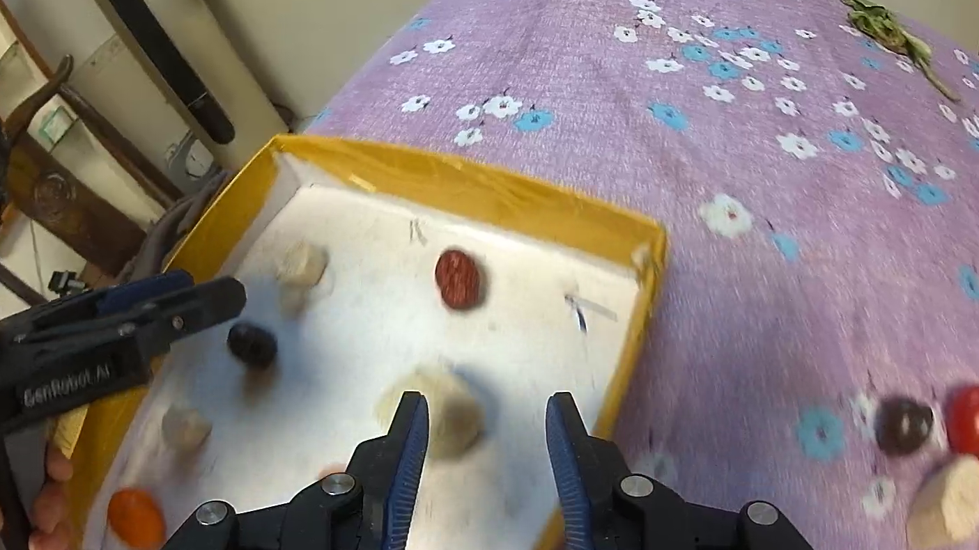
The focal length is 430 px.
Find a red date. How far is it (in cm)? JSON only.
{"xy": [459, 278], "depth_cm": 18.1}
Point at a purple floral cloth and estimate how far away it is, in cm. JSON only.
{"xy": [729, 176], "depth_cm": 18.9}
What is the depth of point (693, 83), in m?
0.23
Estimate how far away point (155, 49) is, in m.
1.01
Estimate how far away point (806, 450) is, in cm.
12.0
